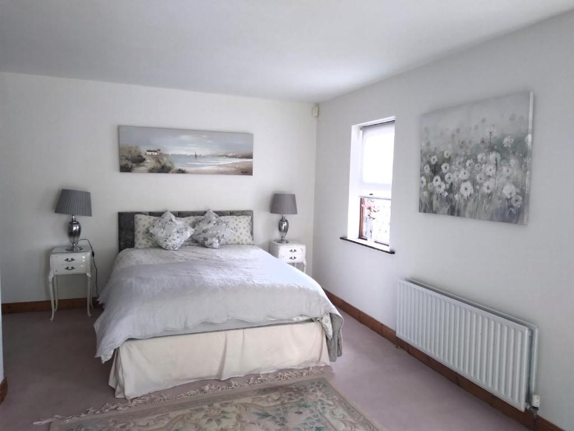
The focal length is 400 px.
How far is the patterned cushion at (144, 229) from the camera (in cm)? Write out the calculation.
Edges: (146, 214), (146, 248)
True span ~ 38.0 cm
Span in the image = 248 - 214 = 34 px
Depth = focal length * true span / span in the image = 400 * 38.0 / 34 = 447.1 cm
